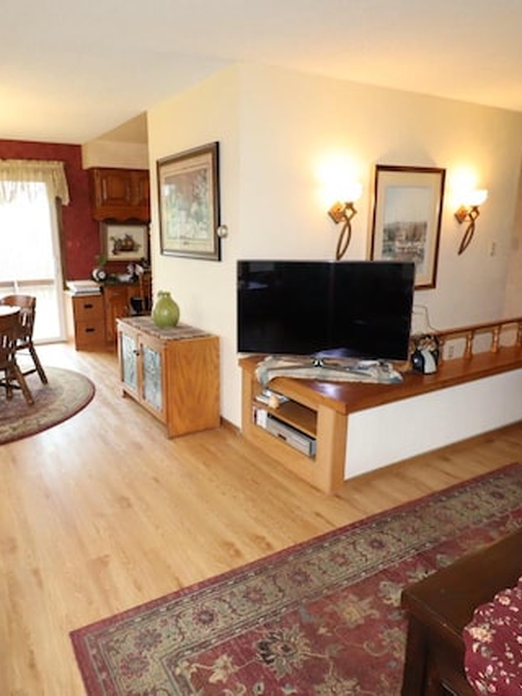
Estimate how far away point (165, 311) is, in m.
3.78
